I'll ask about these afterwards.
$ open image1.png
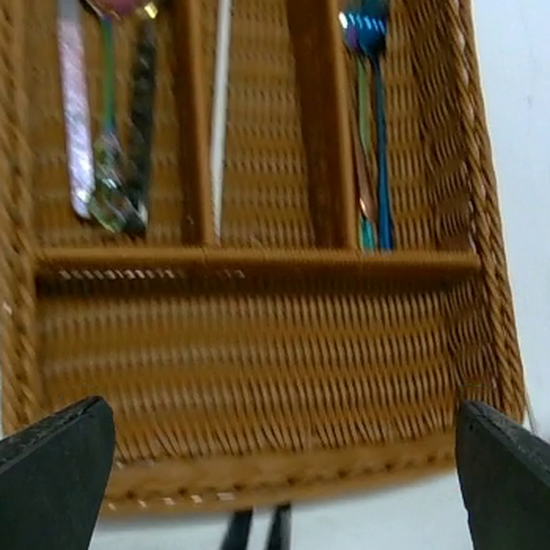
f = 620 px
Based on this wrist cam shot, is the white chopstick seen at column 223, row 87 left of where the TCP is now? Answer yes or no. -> yes
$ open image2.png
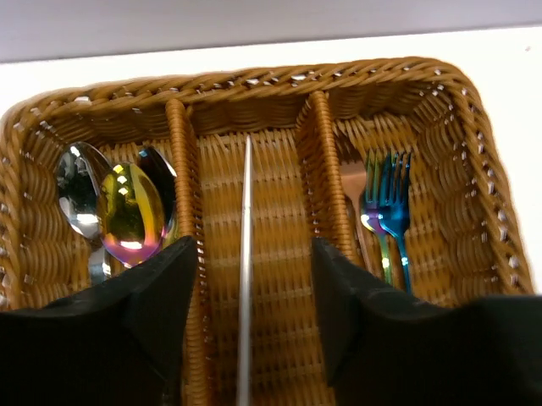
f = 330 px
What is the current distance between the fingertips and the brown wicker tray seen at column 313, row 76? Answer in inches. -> 4.5 inches
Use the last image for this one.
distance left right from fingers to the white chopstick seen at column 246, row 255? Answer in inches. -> 0.3 inches to the left
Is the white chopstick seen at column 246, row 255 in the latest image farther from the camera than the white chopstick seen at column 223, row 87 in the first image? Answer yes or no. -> no
